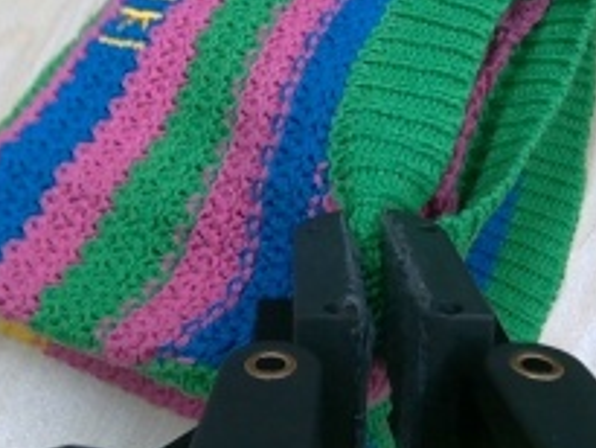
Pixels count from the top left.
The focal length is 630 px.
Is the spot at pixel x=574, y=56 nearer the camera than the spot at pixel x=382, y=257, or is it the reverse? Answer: the spot at pixel x=382, y=257
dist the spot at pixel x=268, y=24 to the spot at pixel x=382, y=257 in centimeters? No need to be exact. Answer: about 6 cm
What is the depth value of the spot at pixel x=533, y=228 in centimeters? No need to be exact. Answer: about 14 cm
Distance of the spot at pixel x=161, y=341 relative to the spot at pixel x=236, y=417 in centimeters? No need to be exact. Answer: about 4 cm
